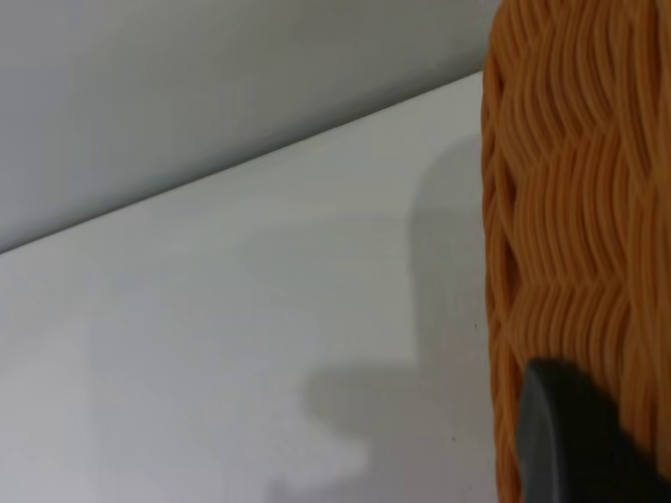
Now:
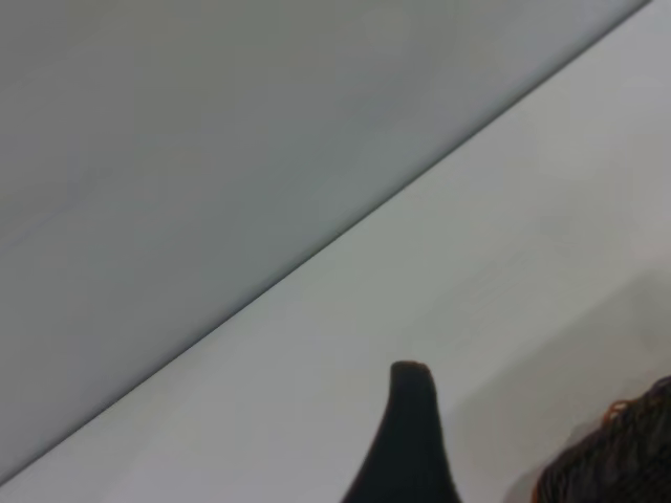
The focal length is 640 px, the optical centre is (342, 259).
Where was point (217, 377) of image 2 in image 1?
[199, 233]
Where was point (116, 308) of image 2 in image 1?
[60, 66]
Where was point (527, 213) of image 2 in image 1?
out of view
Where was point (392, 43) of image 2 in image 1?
out of view
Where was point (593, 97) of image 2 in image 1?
out of view
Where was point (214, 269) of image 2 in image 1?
[241, 51]
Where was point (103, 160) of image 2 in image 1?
out of view
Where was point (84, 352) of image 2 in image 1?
[6, 126]
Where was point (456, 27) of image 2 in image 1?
out of view
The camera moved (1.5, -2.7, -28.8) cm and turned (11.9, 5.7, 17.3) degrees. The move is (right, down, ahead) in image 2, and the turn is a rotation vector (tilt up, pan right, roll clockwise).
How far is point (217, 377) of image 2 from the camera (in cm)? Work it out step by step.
In image 1: (199, 233)
Lens distortion: small
Corrected for the turn = (199, 233) rotated by (-11.9, -5.7, -17.3) degrees = (147, 422)
Shift in x = 147 − 217 = -70 px
Pixels from centre = 147 − 342 = -195 px
Depth = (focal length × move right − pixels from centre × move ahead) ÷ shift = (640 × 1.5 − (-195) × (-28.8)) ÷ (-70) = (960 − 5616) ÷ (-70) = -4656 ÷ (-70) = 66.5 cm
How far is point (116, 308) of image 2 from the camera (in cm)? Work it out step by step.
In image 1: (60, 66)
Lens distortion: small
Corrected for the turn = (60, 66) rotated by (-11.9, -5.7, -17.3) degrees = (-37, 299)
Shift in x = -37 − 116 = -153 px
Pixels from centre = -37 − 342 = -379 px
Depth = (focal length × move right − pixels from centre × move ahead) ÷ shift = (640 × 1.5 − (-379) × (-28.8)) ÷ (-153) = (960 − 10915.2) ÷ (-153) = -9955.2 ÷ (-153) = 65.1 cm
